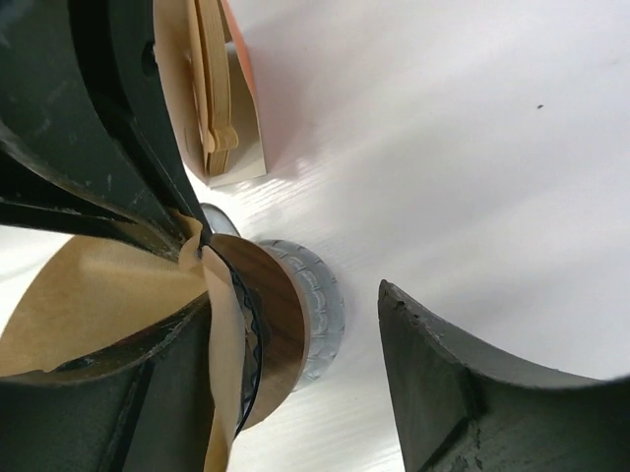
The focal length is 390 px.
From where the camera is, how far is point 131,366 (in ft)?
0.23

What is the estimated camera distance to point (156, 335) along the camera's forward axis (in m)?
0.09

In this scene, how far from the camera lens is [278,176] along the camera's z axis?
1.019 ft

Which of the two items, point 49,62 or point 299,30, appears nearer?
point 49,62

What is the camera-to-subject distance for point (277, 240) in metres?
0.30

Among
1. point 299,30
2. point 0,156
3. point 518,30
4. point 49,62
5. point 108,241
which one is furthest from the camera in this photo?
point 299,30

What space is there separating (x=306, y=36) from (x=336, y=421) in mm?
305

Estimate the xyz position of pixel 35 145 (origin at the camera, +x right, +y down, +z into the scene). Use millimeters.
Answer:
(-46, -16, 63)

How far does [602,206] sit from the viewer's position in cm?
25.2

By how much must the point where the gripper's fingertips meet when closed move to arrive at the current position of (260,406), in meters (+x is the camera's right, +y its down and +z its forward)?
(-0.022, 0.058, 0.030)

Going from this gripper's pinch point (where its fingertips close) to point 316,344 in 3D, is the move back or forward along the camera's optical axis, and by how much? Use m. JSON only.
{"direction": "forward", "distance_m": 0.115}

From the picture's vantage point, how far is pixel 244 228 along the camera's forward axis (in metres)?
0.31

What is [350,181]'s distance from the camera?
29.6cm

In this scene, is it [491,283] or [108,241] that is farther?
[491,283]

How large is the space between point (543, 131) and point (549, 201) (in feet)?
0.17

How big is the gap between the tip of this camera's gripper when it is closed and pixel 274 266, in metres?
0.04

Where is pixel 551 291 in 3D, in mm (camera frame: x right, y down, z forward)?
(156, 35, 252)

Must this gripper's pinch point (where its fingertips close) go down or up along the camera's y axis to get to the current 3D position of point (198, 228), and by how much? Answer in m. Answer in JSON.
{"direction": "up", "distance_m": 0.024}

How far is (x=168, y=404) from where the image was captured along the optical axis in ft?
0.27

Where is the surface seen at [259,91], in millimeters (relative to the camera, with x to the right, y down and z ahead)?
(-47, -125, 326)

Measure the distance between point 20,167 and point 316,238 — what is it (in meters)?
0.21

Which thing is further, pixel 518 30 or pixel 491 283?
pixel 518 30

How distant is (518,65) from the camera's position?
27.8cm

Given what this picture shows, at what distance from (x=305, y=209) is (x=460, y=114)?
13.5cm

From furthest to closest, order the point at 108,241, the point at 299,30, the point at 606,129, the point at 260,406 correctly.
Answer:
the point at 299,30 → the point at 606,129 → the point at 260,406 → the point at 108,241

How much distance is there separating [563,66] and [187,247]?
28.9cm

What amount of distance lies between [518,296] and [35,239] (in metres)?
0.41
